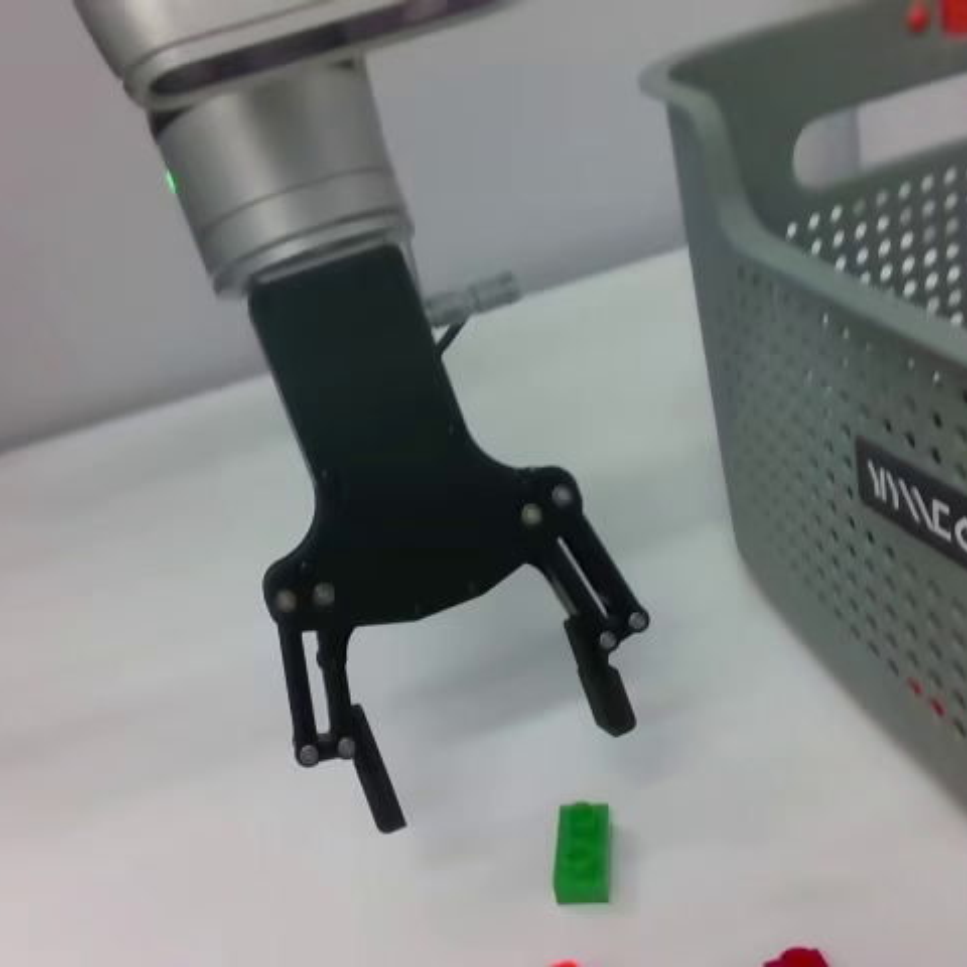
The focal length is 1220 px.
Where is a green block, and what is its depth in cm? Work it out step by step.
Position in the image: (585, 824)
Edges: (582, 802), (582, 903)
Size in pixels = 903 − 802 = 101 px
True size ≈ 3.2 cm
Distance from the camera = focal length × true size ÷ size in pixels = 1220 × 3.2 ÷ 101 = 38.7 cm
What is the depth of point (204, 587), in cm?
56.3
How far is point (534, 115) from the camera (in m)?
0.782
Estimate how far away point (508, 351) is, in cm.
72.5
